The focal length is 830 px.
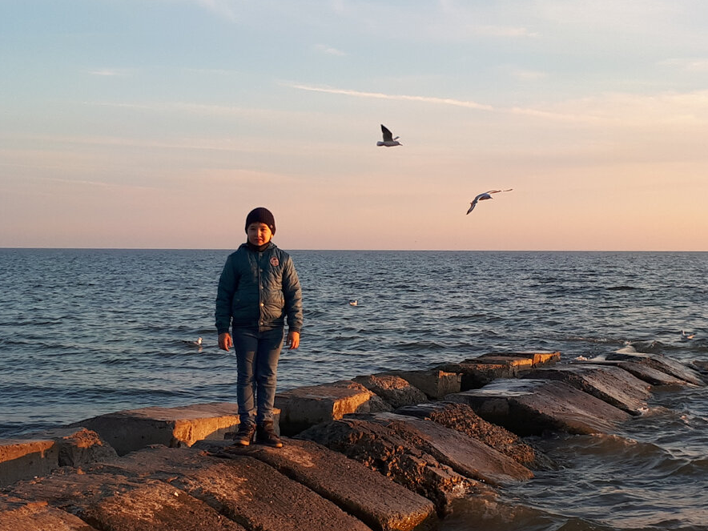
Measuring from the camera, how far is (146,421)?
6.74m

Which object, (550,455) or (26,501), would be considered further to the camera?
(550,455)

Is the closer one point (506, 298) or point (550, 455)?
point (550, 455)

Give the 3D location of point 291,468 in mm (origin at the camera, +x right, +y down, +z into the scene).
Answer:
(-433, 1401, 5733)

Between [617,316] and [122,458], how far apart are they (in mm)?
24411

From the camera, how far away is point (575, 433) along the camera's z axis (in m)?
8.99

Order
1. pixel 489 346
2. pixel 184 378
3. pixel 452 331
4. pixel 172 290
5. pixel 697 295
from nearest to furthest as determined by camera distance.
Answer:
pixel 184 378, pixel 489 346, pixel 452 331, pixel 697 295, pixel 172 290

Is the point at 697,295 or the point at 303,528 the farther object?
the point at 697,295

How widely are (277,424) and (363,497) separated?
69.2 inches

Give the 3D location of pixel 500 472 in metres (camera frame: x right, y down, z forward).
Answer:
(1.31, 1.84, 7.30)

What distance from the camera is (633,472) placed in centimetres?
800

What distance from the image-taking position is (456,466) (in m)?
6.83

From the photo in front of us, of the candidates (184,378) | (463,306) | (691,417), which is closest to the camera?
(691,417)

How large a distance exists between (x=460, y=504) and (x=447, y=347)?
1390 cm

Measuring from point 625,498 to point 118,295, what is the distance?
38.4 meters

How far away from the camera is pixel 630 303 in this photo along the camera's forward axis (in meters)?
33.7

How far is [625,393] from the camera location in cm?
1154

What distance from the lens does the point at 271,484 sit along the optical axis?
5.46 metres

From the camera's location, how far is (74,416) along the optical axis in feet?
41.0

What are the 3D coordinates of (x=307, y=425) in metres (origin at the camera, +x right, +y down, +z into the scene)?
(-0.44, 1.50, 7.78)

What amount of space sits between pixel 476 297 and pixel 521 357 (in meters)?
26.8

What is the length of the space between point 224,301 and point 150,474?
140cm

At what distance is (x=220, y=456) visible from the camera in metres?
5.76
